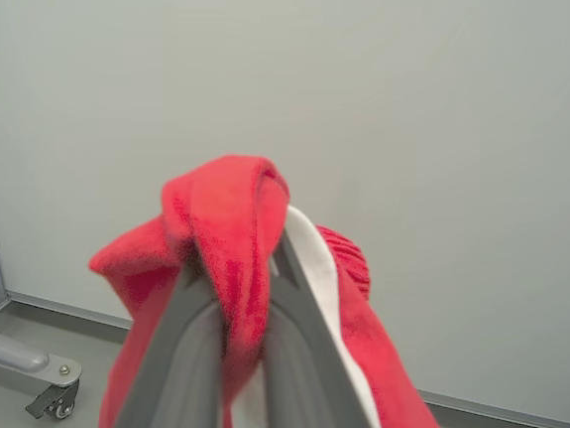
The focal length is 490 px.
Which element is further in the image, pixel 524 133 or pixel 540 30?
pixel 524 133

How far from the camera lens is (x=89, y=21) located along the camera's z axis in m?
0.572

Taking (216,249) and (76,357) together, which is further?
(76,357)

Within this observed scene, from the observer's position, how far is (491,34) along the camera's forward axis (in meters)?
0.507

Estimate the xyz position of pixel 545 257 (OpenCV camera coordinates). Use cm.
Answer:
(30.2, 5.0, 60.9)

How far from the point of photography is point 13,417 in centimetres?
71.0

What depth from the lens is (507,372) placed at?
692 mm

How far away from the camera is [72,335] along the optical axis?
2.851ft

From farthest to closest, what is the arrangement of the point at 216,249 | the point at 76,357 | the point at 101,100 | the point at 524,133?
the point at 76,357 → the point at 101,100 → the point at 524,133 → the point at 216,249

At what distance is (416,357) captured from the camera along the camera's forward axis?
70.9 cm

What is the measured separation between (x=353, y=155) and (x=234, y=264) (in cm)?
52.0

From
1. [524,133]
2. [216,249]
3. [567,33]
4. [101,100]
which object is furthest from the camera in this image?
[101,100]

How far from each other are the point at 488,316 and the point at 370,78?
340 mm

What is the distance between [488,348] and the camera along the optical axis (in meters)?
0.680

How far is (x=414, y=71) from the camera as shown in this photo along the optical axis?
53.7 cm

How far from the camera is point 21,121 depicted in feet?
2.183

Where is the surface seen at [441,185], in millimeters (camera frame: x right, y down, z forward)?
(181, -35, 593)

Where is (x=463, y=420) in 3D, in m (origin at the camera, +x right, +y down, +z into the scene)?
(0.268, 0.312, 0.799)

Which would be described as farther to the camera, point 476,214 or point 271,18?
point 476,214

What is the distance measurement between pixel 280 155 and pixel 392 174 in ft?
0.447

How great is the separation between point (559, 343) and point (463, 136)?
0.299 m

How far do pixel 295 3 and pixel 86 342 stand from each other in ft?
2.240
